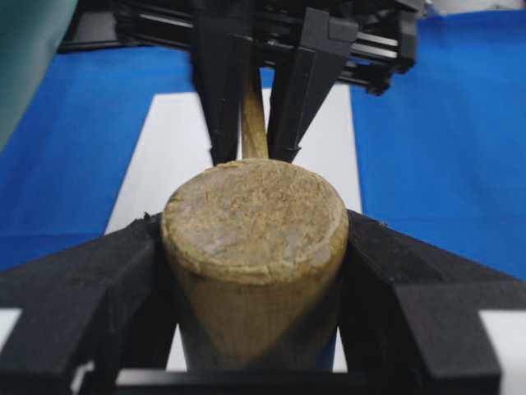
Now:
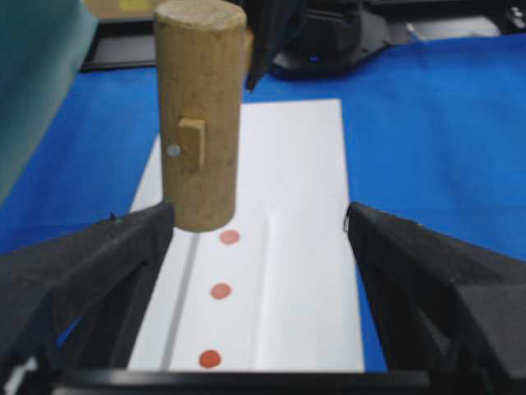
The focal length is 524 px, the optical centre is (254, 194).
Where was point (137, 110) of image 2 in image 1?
[121, 98]
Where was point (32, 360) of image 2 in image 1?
on the gripper
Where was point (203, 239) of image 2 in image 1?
hidden
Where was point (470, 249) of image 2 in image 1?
on the gripper
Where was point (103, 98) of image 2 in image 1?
[83, 83]
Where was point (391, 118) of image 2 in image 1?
[408, 107]
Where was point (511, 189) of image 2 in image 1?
out of view
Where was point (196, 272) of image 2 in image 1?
hidden
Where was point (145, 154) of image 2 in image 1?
[129, 150]
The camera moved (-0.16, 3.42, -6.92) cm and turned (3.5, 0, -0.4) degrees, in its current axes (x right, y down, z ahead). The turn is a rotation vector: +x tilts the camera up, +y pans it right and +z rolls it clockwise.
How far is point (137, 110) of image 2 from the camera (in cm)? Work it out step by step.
Match in image 1: (121, 98)
Lens distortion: small
Corrected for the turn = (121, 98) rotated by (-3.5, 0, 0.4) degrees = (123, 130)
Shift in y = 130 - 110 = 20 px
Pixels from centre = 130 - 194 = -64 px
Depth = (focal length * move down - pixels from centre * move ahead) / shift = (524 * 3.42 - (-64) * (-6.92)) / 20 = (1792.08 - 442.88) / 20 = 1349.2 / 20 = 67.5 cm
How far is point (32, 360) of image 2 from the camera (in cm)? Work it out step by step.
Match in image 1: it moves with the camera, so can't triangulate
Estimated depth ≈ 8.9 cm
